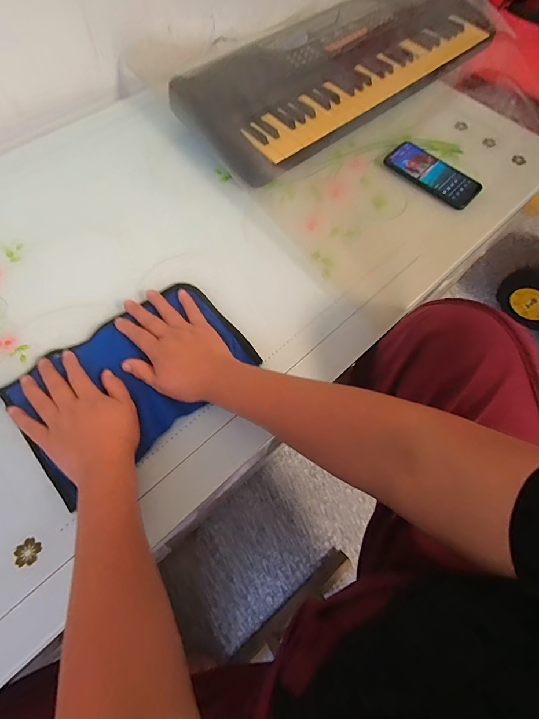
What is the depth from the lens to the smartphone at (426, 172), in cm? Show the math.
Edge pixels: (391, 151), (473, 200)
Real size across the line of sight ≈ 17.0 cm
Size in the image = √((473 - 391)² + (200 - 151)²) = 96 px
Focal length ≈ 380 px
Depth = focal length · real size / size in the image = 380 · 17.0 / 96 = 67.3 cm
